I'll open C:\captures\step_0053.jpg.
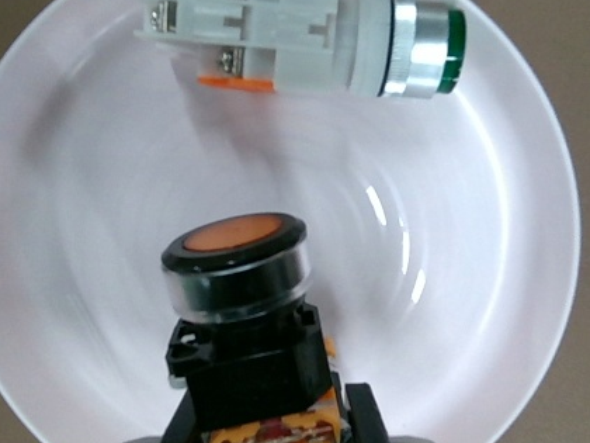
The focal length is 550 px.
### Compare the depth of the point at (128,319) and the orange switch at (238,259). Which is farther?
The point at (128,319)

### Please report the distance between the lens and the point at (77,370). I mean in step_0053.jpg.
182 millimeters

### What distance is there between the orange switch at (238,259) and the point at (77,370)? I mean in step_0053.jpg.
96 millimeters

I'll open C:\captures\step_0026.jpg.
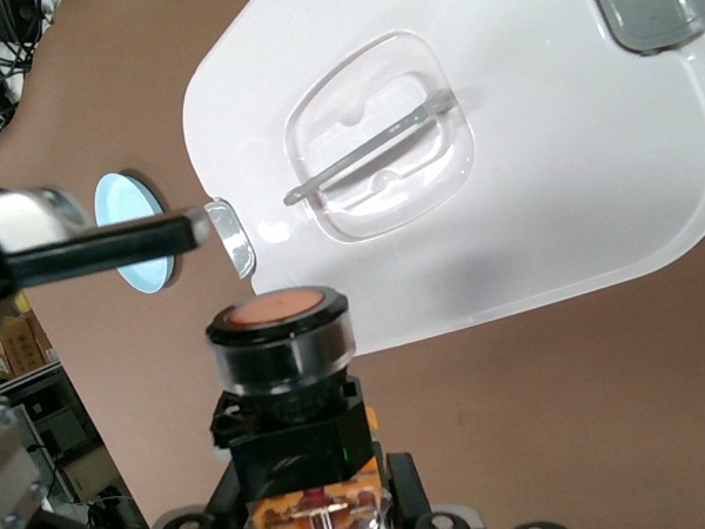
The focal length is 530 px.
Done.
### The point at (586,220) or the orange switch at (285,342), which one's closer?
The orange switch at (285,342)

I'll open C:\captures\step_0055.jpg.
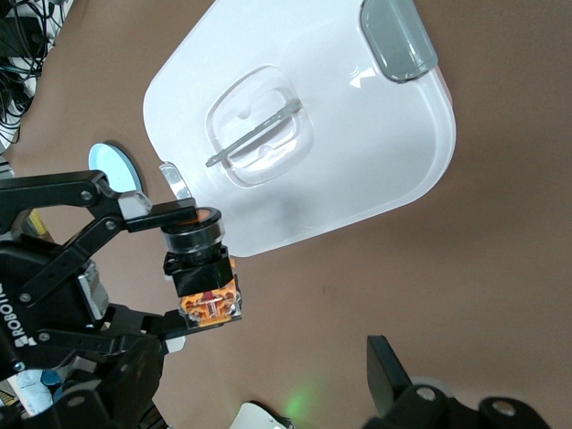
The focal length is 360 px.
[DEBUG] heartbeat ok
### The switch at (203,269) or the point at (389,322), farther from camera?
The point at (389,322)

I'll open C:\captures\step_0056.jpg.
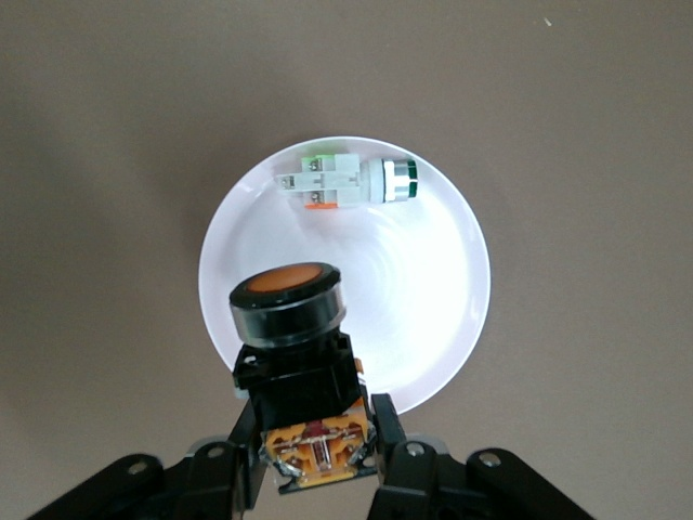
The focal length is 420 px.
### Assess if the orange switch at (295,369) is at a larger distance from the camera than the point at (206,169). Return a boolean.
False

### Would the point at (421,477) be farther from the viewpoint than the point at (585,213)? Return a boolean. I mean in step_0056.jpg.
False

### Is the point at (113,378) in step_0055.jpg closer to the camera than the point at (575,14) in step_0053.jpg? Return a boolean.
True

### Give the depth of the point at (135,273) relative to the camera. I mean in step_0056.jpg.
281 millimeters

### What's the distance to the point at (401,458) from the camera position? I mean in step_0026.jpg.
149 millimeters

